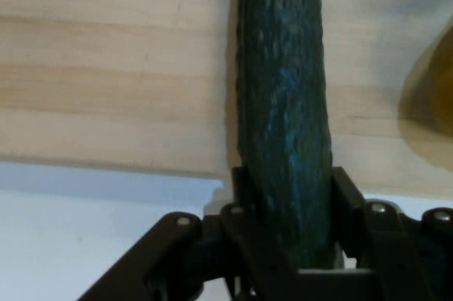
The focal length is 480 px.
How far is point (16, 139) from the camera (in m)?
0.243
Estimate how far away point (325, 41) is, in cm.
23.7
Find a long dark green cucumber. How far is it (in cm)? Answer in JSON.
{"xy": [283, 143], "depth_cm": 16.4}
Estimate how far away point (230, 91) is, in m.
0.237
